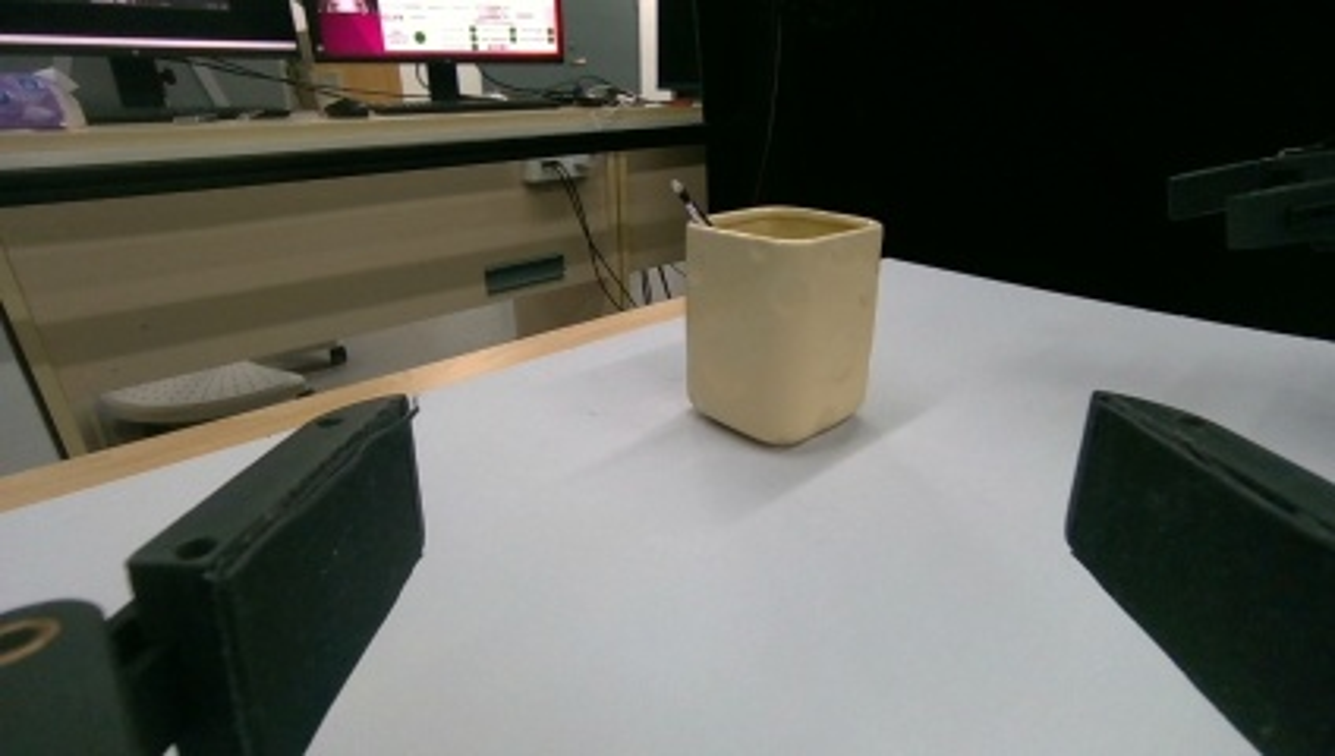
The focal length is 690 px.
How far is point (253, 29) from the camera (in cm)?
146.6
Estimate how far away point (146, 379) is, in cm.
122.6
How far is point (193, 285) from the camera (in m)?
1.22
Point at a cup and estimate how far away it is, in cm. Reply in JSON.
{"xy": [782, 259], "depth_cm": 31.2}
